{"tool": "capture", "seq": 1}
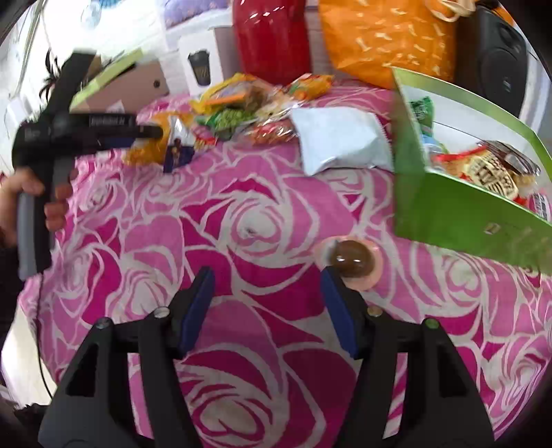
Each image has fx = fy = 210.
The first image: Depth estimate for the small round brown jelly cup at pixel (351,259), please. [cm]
12.0 cm, roughly.
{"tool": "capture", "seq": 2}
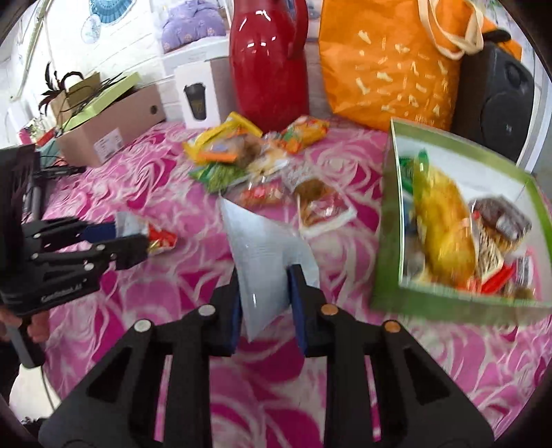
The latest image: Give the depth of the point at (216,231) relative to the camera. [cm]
Somewhere near 21.4 cm.
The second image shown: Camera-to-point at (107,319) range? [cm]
It's about 15.0 cm away.
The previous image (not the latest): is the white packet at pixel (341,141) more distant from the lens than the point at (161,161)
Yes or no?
No.
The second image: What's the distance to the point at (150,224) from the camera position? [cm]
Close to 17.7 cm.
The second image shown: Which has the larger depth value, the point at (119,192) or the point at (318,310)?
The point at (119,192), it's more distant.
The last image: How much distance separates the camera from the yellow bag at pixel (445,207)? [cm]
I'd say 11.9 cm.
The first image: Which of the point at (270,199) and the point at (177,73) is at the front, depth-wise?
That would be the point at (270,199).
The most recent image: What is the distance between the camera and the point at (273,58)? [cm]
The point at (273,58) sits about 25.6 cm away.
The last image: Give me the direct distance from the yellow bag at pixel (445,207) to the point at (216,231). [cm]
~21.2 cm
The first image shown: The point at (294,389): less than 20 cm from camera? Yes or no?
Yes.
